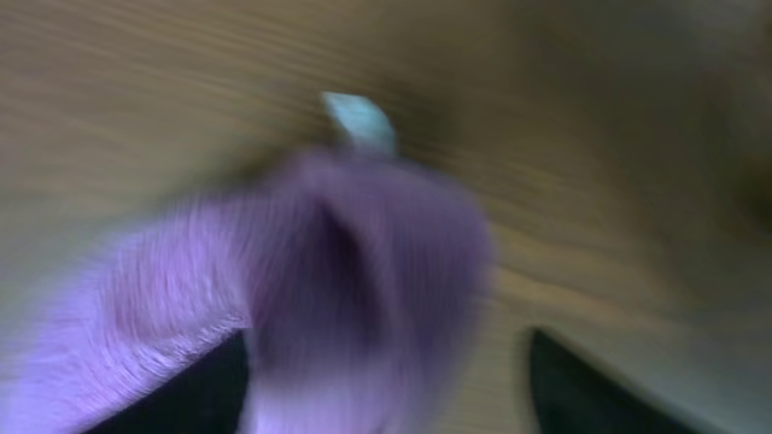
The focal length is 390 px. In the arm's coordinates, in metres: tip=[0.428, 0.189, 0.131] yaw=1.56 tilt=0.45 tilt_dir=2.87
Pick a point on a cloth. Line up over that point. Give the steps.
Cloth: at (328, 259)
Going straight down, the gripper lands at: (355, 276)
Gap right in the picture: about -0.016 m
Gap up in the picture: about 0.011 m
Picture right, in the arm's axes = (cos(yaw), sin(yaw)) = (cos(1.56), sin(1.56)) = (0.011, 1.000)
Picture up, in the arm's axes = (-sin(yaw), cos(yaw)) = (-1.000, 0.011)
Move = gap right * picture right + gap up * picture up = -0.016 * (0.011, 1.000) + 0.011 * (-1.000, 0.011) = (-0.011, -0.016) m
New position = tip + move = (0.428, 0.189) + (-0.011, -0.016) = (0.417, 0.173) m
Length of the move = sqrt((-0.011)^2 + (-0.016)^2) = 0.019 m
Already lined up (within 0.02 m)? 0.019 < 0.02, so yes
